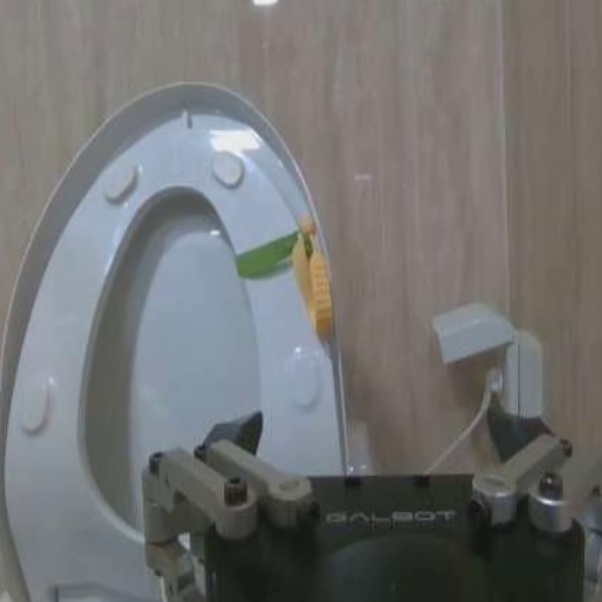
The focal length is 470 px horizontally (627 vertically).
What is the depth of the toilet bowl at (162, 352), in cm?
53.5
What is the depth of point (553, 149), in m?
0.639
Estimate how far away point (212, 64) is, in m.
0.816
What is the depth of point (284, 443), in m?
0.493
